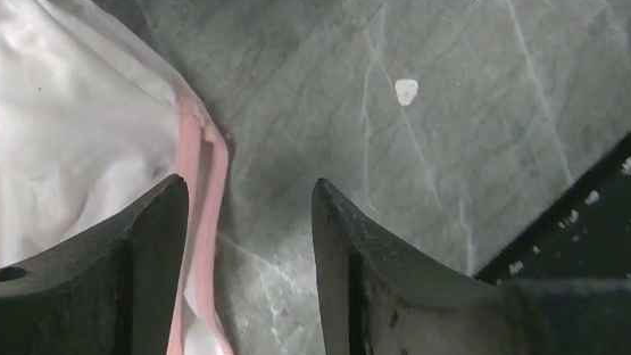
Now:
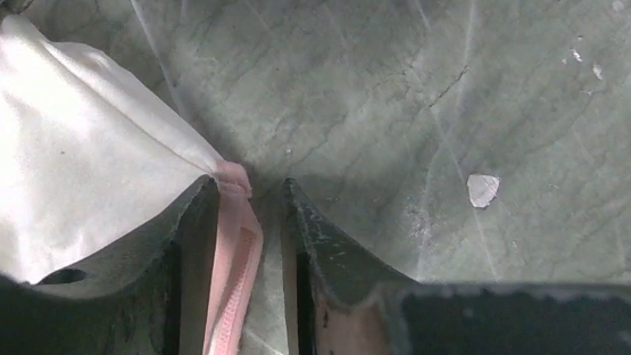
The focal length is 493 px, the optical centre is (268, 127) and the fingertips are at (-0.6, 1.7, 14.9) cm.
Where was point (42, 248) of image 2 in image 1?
[23, 182]
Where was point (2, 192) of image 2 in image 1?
out of view
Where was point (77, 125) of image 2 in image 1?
[55, 65]
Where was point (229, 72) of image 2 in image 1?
[201, 12]
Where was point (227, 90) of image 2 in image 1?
[201, 27]
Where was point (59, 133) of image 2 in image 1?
[38, 72]
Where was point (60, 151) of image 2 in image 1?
[38, 89]
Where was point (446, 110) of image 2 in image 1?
[374, 31]
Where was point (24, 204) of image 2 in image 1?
[5, 141]
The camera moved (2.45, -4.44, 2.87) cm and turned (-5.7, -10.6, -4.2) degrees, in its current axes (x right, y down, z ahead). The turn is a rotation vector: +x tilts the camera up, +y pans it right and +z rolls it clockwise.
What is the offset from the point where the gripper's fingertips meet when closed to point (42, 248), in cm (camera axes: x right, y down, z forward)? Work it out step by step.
Same point in image 1: (23, 182)
Lens distortion: small
Without the rotation = (23, 182) rotated by (5.7, 10.6, 4.2) degrees = (128, 117)
Disparity in y = 117 − 248 = -131 px
Pixels from centre = 117 − 127 = -10 px
Depth = (focal length × move down − pixels from centre × move ahead) / disparity = (493 × (-4.44) − (-10) × 2.87) / (-131) = (-2188.92 − (-28.7)) / (-131) = -2160.22 / (-131) = 16.5 cm
Right of the camera = (x − centre x) × depth / focal length = (42 − 268) × 16.5 / 493 = -7.6 cm
Down from the camera = (y − centre y) × depth / focal length = (248 − 127) × 16.5 / 493 = 4.0 cm
Offset = (right, down, depth) − fingertips = (-7.6, 4.0, 16.5) − (-0.6, 1.7, 14.9) = (-7.0, 2.3, 1.6) cm
If I closed now, would that point be between the fingertips? no
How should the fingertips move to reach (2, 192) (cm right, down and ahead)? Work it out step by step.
Same point in image 1: out of view, so can't triangulate
Depth ≈ 16.6 cm
Right of the camera = (x − centre x) × depth / focal length = (2 − 268) × 16.6 / 493 = -9.0 cm
Down from the camera = (y − centre y) × depth / focal length = (192 − 127) × 16.6 / 493 = 2.2 cm
Offset = (right, down, depth) − fingertips = (-9.0, 2.2, 16.6) − (-0.6, 1.7, 14.9) = (-8.4, 0.5, 1.7) cm
If I closed now, would that point be between the fingertips? no
